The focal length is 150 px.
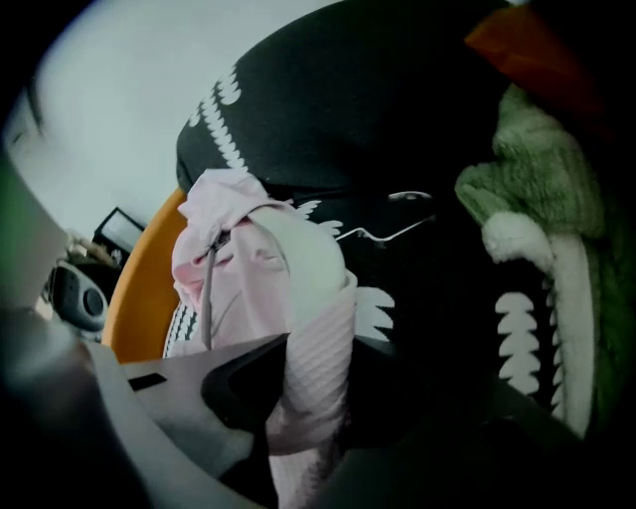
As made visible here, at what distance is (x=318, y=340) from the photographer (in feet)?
0.283

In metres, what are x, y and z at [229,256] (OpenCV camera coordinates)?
(-0.101, 0.003, 0.153)

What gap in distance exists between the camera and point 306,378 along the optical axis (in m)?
0.077

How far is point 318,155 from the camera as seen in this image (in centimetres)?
19.7

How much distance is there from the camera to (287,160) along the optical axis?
8.63 inches

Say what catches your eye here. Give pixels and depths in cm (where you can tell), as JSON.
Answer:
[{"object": "cloth", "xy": [313, 348], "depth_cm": 8.4}, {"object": "wire hanger", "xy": [383, 239]}]

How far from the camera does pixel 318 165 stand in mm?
208

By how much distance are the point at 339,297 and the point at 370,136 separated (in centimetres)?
19.1

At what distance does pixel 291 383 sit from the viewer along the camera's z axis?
0.079m

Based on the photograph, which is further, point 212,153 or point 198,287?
point 212,153

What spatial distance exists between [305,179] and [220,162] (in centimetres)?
20.7

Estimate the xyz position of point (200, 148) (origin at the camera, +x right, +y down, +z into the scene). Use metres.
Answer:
(-0.273, -0.241, 0.248)

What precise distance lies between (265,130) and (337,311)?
271mm

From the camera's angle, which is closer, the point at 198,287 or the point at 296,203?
the point at 198,287

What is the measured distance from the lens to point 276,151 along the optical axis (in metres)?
0.213

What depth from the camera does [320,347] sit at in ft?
0.276

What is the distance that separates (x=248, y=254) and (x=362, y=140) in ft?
0.635

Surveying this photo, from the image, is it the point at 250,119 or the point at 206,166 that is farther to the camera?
the point at 206,166
